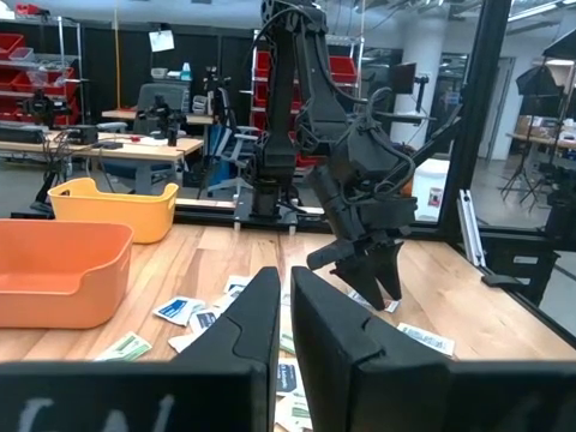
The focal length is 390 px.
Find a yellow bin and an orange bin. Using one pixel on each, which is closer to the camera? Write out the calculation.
Yellow bin: pixel (84, 204), depth ~ 62.6 cm
Orange bin: pixel (17, 274), depth ~ 50.9 cm
Depths: 50.9 < 62.6
Closer: orange bin
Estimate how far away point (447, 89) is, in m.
4.179
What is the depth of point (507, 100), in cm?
481.6
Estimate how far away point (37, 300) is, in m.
0.391
